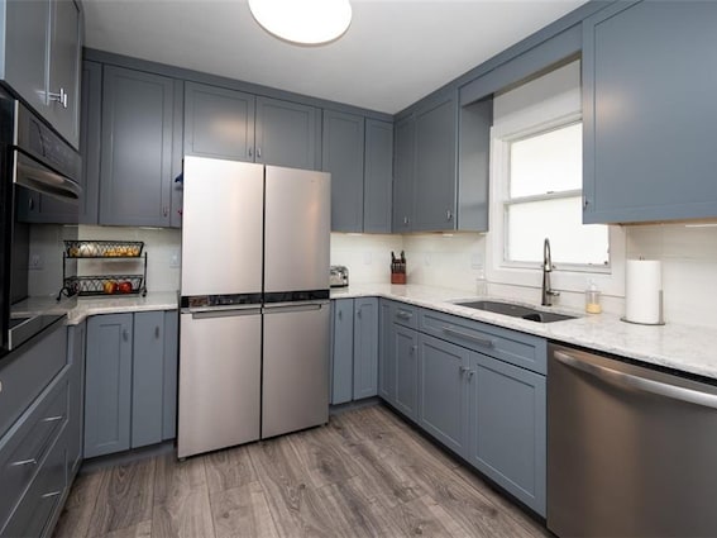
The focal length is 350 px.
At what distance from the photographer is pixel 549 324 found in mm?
1656

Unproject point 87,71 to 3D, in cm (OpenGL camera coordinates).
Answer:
(-168, 122, -208)

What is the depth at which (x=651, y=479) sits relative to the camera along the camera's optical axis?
4.01 feet

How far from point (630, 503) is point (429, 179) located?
7.30 feet

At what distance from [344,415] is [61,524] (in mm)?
1687

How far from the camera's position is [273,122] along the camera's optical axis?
2.67m

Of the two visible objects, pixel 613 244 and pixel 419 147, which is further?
pixel 419 147

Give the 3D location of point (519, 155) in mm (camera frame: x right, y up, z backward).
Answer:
(1168, 834, -2614)

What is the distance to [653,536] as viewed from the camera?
122 cm

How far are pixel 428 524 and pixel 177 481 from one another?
1307 millimetres

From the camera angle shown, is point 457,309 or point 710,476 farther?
point 457,309

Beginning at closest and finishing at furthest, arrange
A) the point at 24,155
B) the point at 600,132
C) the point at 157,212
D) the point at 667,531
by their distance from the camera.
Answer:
the point at 24,155 → the point at 667,531 → the point at 600,132 → the point at 157,212

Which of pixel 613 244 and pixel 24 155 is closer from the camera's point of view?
pixel 24 155

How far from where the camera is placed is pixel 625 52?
63.4 inches

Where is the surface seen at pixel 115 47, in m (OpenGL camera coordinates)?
(-1.51, 1.38, -2.09)

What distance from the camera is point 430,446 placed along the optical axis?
7.43 feet

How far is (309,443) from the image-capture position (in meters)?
2.25

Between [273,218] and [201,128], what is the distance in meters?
0.91

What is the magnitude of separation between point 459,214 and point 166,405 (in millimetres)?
2319

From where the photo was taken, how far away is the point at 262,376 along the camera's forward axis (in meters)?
2.20

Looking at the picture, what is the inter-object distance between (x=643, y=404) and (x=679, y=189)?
857 mm

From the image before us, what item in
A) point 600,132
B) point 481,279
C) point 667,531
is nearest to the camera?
point 667,531

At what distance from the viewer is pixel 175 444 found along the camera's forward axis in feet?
6.95
